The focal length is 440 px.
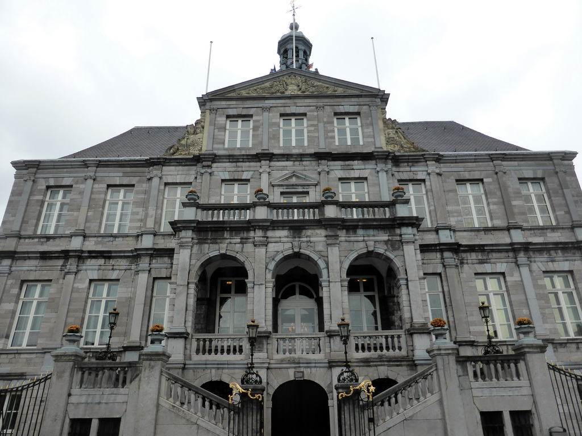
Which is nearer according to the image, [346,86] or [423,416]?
[423,416]

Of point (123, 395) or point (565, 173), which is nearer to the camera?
point (123, 395)

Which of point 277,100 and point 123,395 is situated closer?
point 123,395

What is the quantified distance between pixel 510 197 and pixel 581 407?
10.0m

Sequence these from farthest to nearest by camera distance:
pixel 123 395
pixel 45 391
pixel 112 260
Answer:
pixel 112 260 → pixel 45 391 → pixel 123 395

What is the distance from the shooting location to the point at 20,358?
19188 mm

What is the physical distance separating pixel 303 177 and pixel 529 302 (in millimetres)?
11799

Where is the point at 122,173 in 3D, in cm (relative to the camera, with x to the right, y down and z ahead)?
(-887, -235, 2338)

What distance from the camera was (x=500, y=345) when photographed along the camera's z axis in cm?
1917

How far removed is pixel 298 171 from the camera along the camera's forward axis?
72.1ft

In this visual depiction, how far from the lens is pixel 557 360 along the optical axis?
62.0 ft

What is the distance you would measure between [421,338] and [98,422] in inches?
412

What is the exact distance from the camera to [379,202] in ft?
59.3

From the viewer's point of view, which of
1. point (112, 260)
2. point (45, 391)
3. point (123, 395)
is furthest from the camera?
point (112, 260)

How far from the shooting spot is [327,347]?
15586 millimetres

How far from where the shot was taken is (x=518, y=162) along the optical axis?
76.6ft

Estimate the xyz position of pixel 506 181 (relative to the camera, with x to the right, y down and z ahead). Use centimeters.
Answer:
(1106, -185, 2281)

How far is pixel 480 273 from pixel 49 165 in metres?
22.5

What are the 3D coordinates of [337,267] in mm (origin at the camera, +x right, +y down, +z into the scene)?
(1786, 1872, 16906)

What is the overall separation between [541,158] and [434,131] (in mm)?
6866

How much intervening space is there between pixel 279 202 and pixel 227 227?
7.77 ft

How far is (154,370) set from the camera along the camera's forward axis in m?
11.6

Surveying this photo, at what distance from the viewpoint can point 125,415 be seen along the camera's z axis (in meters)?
11.3
